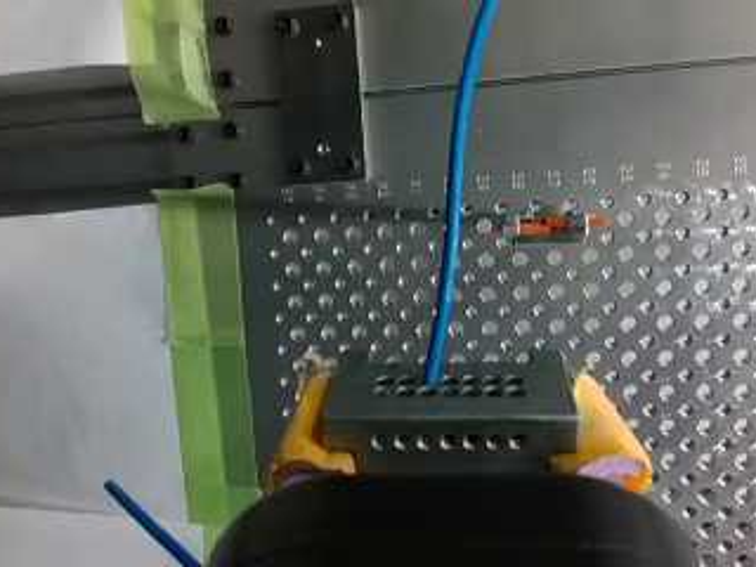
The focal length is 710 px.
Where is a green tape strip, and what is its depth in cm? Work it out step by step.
Position in the image: (164, 76)
Endpoints: (132, 65), (207, 54)
Size in the image = √((207 − 132)² + (65 − 54)²) = 76 px
True size ≈ 4.6 cm
Distance = focal length × true size / size in the image = 710 × 4.6 / 76 = 43.0 cm
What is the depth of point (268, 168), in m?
0.430
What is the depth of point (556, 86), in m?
0.399
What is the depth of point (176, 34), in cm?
42.6
